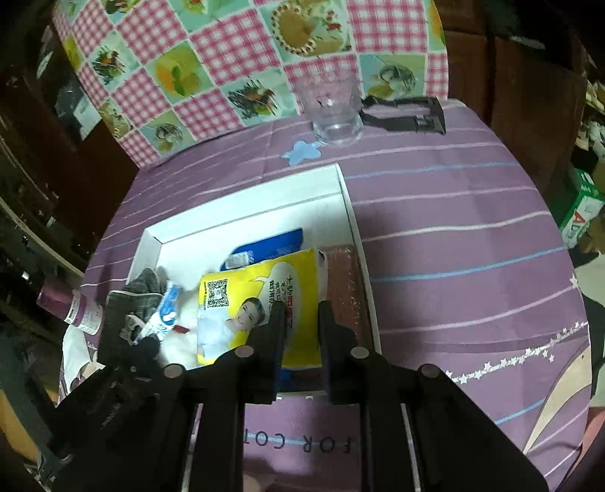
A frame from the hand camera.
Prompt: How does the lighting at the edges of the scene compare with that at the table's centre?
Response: The central table area is fairly well lit, whereas much of the surrounding background is dark.

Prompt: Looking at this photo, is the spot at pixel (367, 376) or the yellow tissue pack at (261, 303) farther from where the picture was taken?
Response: yellow tissue pack at (261, 303)

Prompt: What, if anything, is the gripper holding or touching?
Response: The gripper appears to be touching or grasping the yellow package printed with a face and a QR code.

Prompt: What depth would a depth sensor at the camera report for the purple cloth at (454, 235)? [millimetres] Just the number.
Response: 177

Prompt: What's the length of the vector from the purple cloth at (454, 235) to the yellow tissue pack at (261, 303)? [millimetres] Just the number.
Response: 174

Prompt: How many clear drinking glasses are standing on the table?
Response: There is one clear drinking glass on the table.

